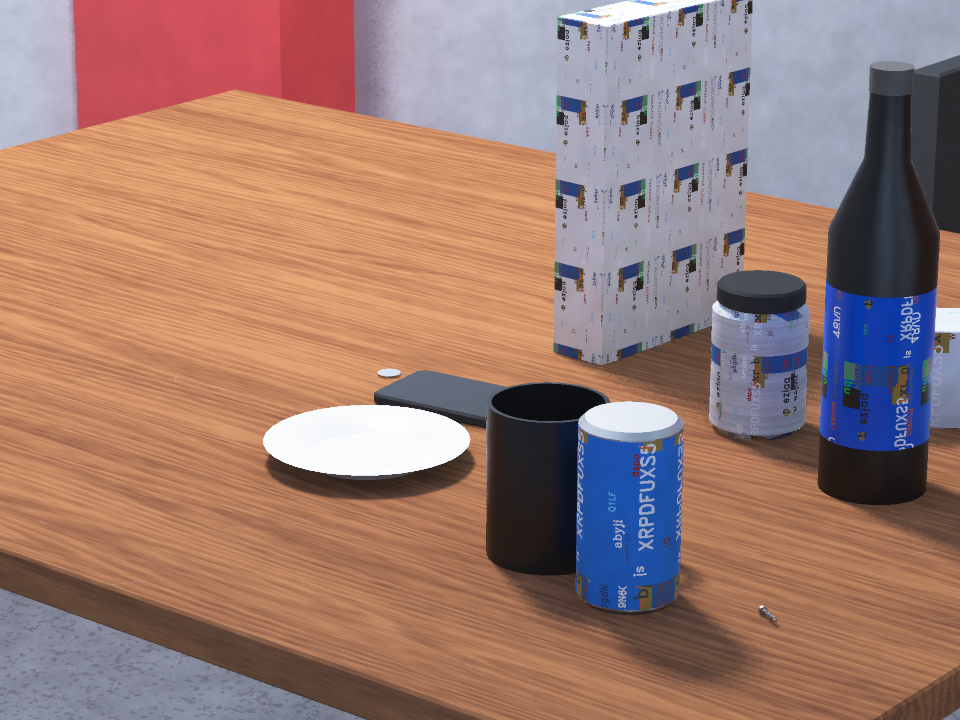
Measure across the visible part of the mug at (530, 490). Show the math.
Actual size: about 13.1 cm
Edge pixels: (514, 571), (552, 382)
Size in the image = sqrt((552 - 514)^2 + (571 - 382)^2) = 193 px
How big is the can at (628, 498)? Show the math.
Actual size: about 13.3 cm
Edge pixels: (626, 614), (631, 402)
Size in the image = sqrt((631 - 626)^2 + (614 - 402)^2) = 212 px
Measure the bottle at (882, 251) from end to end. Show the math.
Actual size: about 30.6 cm
Edge pixels: (871, 504), (892, 61)
Size in the image = sqrt((892 - 871)^2 + (504 - 61)^2) = 443 px
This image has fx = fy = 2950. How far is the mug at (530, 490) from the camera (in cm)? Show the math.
Depth = focal length * actual size / size in the image = 2950 * 13.1 / 193 = 200.2 cm
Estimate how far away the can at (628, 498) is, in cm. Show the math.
Depth = focal length * actual size / size in the image = 2950 * 13.3 / 212 = 185.1 cm
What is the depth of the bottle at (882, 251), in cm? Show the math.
Depth = focal length * actual size / size in the image = 2950 * 30.6 / 443 = 203.8 cm
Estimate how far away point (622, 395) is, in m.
2.259
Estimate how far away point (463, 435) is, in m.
2.130
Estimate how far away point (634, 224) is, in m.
2.317
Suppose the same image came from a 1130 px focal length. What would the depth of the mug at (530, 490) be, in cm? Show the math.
Depth = focal length * actual size / size in the image = 1130 * 13.1 / 193 = 76.7 cm
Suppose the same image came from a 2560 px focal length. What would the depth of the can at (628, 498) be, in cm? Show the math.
Depth = focal length * actual size / size in the image = 2560 * 13.3 / 212 = 160.6 cm
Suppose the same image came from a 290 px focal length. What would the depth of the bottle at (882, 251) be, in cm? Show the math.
Depth = focal length * actual size / size in the image = 290 * 30.6 / 443 = 20.0 cm
